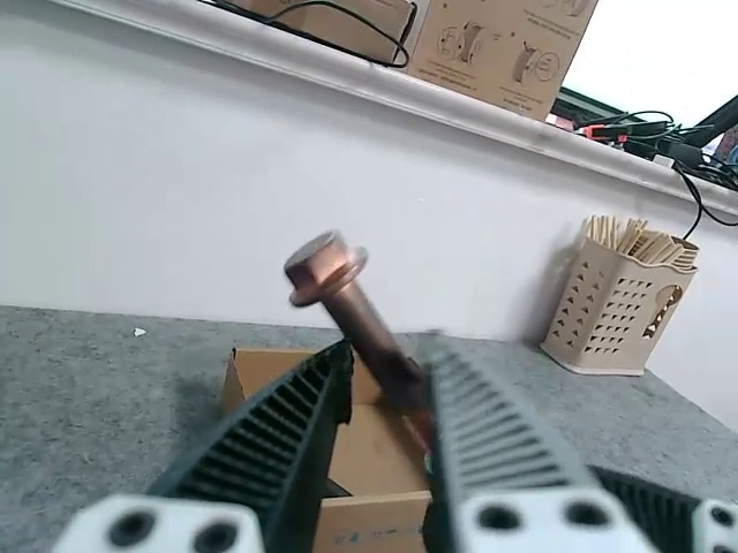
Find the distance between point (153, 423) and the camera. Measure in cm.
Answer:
35.4 centimeters.
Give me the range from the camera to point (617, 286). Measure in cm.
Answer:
62.9 centimeters.
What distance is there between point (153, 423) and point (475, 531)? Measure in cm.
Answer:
32.8 centimeters.
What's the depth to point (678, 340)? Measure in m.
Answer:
0.807 meters.
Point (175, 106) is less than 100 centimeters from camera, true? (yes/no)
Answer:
Yes.
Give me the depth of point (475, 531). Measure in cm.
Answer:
7.5 centimeters.
